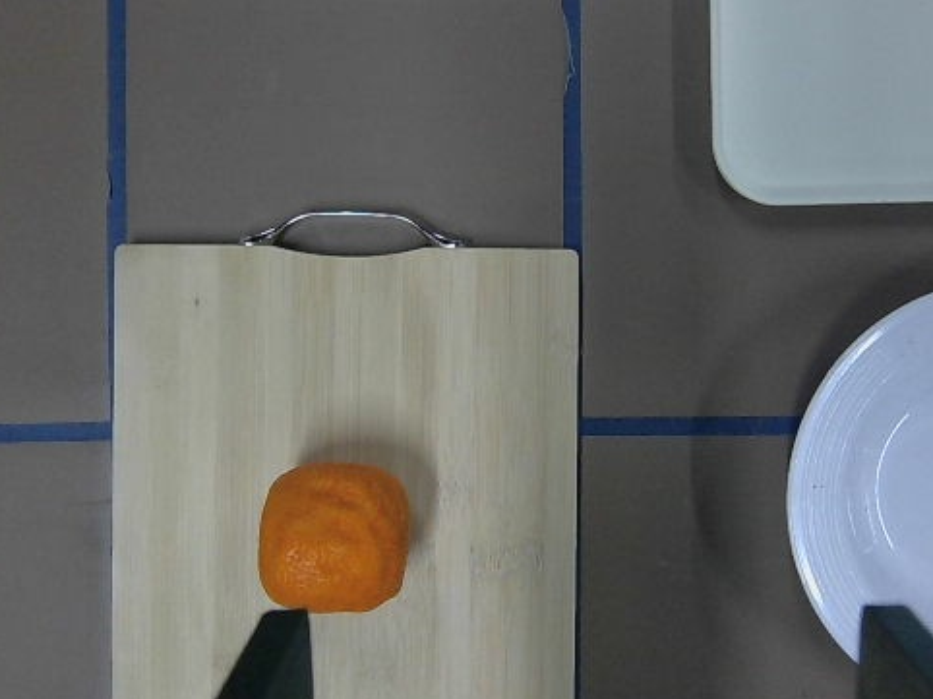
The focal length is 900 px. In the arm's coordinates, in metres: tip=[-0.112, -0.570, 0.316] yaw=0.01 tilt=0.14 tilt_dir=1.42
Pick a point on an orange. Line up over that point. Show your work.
Orange: at (333, 537)
Spot straight below the gripper: (523, 434)
Offset right in the picture ≈ -0.088 m
Offset up in the picture ≈ -0.036 m
Picture right, in the arm's axes = (cos(yaw), sin(yaw)) = (cos(0.01), sin(0.01)) = (1.000, 0.010)
Picture up, in the arm's axes = (-sin(yaw), cos(yaw)) = (-0.010, 1.000)
Move = offset right × picture right + offset up × picture up = -0.088 × (1.000, 0.010) + (-0.036) × (-0.010, 1.000) = (-0.088, -0.037) m
Goal = tip + move = (-0.112, -0.570) + (-0.088, -0.037) = (-0.200, -0.607) m
Length of the move = √((-0.088)² + (-0.037)²) = 0.095 m
Already lined up (within 0.02 m)? 0.095 ≥ 0.02, so no
